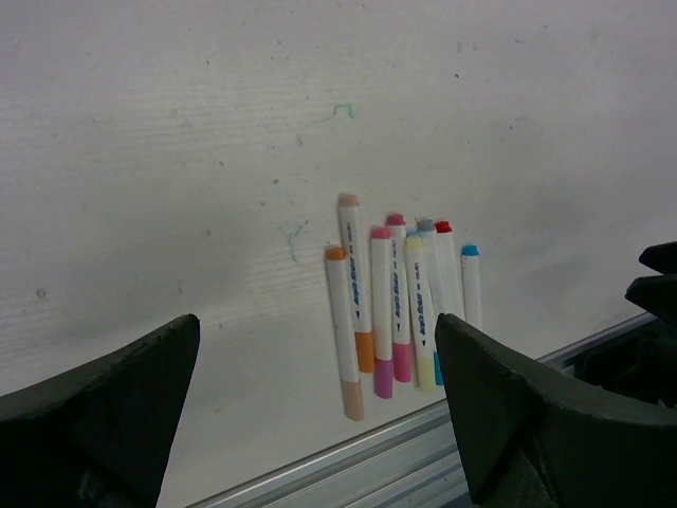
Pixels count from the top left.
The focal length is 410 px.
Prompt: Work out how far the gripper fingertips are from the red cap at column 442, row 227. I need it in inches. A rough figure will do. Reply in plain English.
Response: From the end effector fingertips to the red cap at column 442, row 227 it is 7 inches.

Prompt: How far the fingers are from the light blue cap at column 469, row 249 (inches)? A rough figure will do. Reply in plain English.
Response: Distance from the fingertips to the light blue cap at column 469, row 249: 8 inches.

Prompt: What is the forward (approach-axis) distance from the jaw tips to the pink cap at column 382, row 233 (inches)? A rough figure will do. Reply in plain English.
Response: The forward offset of the pink cap at column 382, row 233 from the gripper's fingertips along the gripper's pointing direction is 5 inches.

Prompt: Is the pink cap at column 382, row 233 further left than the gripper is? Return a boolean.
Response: False

